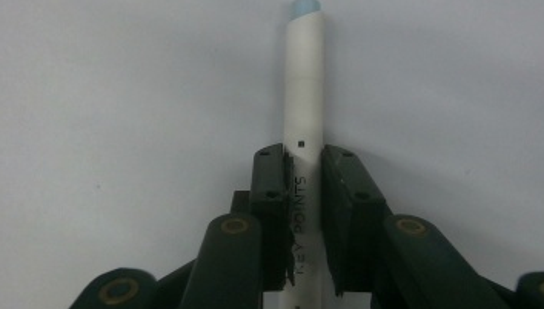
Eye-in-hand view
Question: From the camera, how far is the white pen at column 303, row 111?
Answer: About 9.5 centimetres

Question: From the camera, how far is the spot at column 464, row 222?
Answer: About 11.2 centimetres

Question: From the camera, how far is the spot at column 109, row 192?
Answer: About 11.4 centimetres

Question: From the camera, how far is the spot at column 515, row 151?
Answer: About 11.6 centimetres

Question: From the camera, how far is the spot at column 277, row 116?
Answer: About 11.2 centimetres

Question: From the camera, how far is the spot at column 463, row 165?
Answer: About 11.5 centimetres

